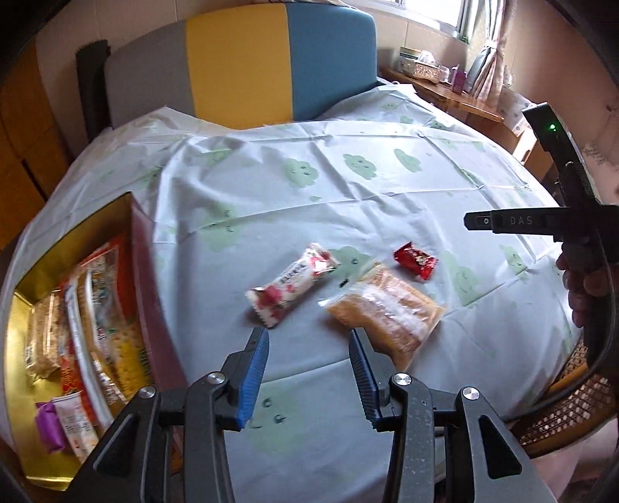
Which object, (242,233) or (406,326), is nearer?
(406,326)

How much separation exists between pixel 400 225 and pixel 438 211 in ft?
0.257

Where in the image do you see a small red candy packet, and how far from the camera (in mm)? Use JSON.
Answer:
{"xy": [415, 260], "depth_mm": 213}

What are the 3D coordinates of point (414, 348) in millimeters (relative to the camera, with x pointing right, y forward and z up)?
(78, 154, -57)

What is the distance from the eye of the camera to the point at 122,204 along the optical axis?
0.673ft

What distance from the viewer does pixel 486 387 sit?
0.152 m

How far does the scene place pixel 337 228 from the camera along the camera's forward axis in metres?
0.248

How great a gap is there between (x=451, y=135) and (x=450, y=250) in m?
0.416

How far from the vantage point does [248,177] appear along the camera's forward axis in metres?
0.288

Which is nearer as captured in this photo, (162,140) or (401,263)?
(401,263)

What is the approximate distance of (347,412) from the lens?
0.484 feet

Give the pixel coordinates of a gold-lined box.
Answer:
(23, 306)

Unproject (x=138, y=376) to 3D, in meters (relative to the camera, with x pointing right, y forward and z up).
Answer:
(-0.124, 0.129, -0.078)

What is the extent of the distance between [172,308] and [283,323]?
104 mm

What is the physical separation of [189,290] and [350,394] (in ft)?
0.535

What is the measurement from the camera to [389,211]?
268 mm

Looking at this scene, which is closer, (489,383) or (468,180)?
(489,383)

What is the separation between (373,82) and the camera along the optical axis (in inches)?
28.94

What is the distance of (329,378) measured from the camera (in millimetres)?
162
